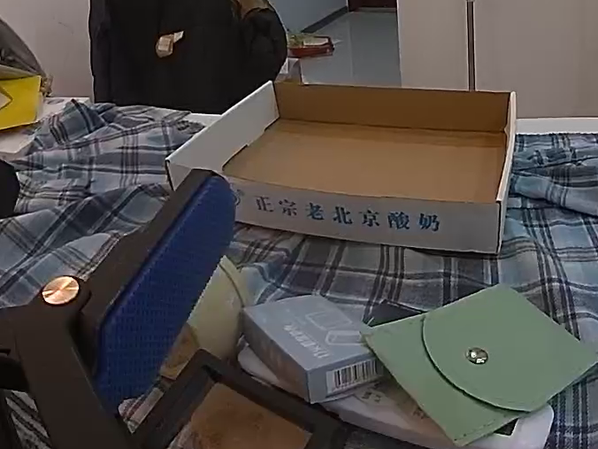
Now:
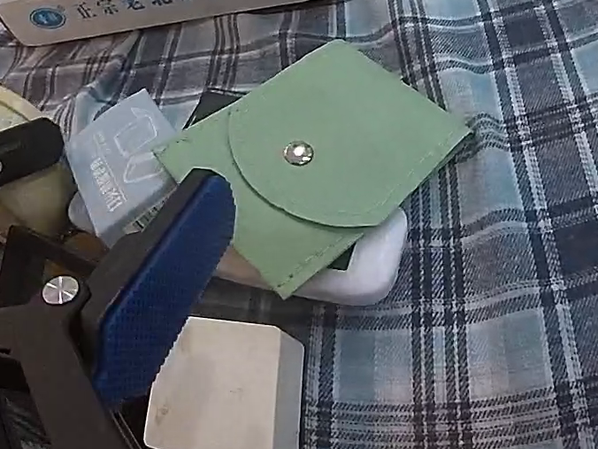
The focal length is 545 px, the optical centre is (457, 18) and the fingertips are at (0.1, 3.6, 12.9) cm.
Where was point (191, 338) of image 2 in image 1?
out of view
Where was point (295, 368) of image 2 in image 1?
out of view
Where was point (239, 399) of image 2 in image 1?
out of view
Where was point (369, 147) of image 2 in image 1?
[530, 359]
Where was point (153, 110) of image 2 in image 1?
[333, 305]
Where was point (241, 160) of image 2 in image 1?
[433, 354]
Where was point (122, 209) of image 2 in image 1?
[328, 359]
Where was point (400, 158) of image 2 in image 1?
[553, 369]
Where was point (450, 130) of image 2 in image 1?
[589, 356]
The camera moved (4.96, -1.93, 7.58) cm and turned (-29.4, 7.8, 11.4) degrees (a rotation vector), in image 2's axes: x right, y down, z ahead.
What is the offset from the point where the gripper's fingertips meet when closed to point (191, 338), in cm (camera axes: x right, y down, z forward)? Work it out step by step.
Same point in image 1: out of view, so can't triangulate
Depth ~ 13.4 cm
Right of the camera ~ -8.3 cm
Down from the camera ~ 10.0 cm
From the fingertips = (right, down, depth) - fingertips = (-8.3, 10.0, 13.4) - (0.1, 3.6, 12.9) = (-8.4, 6.4, 0.5) cm
Is that point where the fingertips would close? no
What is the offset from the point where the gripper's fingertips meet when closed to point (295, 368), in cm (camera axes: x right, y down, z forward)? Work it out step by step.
Same point in image 1: out of view, so can't triangulate
Depth ~ 13.9 cm
Right of the camera ~ -5.1 cm
Down from the camera ~ 10.9 cm
From the fingertips = (right, down, depth) - fingertips = (-5.1, 10.9, 13.9) - (0.1, 3.6, 12.9) = (-5.2, 7.3, 1.0) cm
Is that point where the fingertips would close? no
